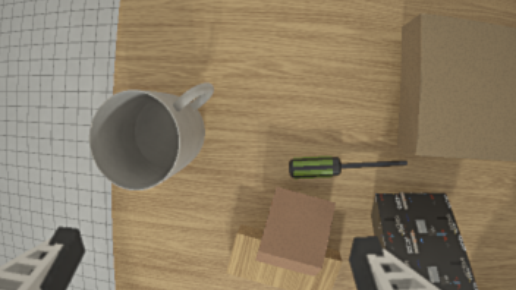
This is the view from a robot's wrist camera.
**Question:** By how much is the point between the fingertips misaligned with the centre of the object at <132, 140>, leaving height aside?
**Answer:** Roughly 5.0in

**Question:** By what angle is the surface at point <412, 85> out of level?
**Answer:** Roughly 90 degrees

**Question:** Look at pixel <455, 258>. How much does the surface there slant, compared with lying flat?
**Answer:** Roughly 59 degrees

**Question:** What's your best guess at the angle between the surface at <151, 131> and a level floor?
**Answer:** Roughly 0 degrees

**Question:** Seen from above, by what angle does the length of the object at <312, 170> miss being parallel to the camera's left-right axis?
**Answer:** Roughly 3 degrees

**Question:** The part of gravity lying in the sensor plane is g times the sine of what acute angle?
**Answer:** Roughly 8 degrees

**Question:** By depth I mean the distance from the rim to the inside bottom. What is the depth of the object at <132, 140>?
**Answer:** Roughly 4.1in

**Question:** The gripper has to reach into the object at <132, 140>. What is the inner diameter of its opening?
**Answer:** Roughly 3.6in

